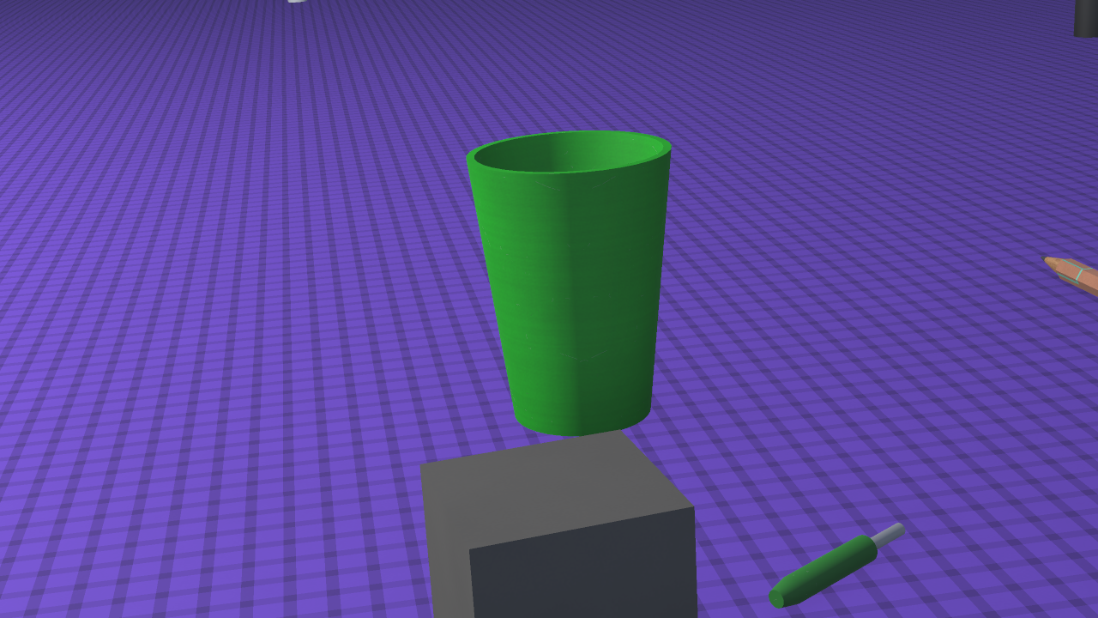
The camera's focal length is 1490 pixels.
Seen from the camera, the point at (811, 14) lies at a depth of 1709mm.
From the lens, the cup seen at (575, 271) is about 532mm away.
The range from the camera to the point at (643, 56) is 1472mm.
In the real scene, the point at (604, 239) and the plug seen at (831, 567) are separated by 150mm, point to point.
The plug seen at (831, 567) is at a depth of 435mm.
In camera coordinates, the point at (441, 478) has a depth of 397mm.
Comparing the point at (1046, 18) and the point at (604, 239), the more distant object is the point at (1046, 18).
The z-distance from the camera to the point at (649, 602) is 375mm.
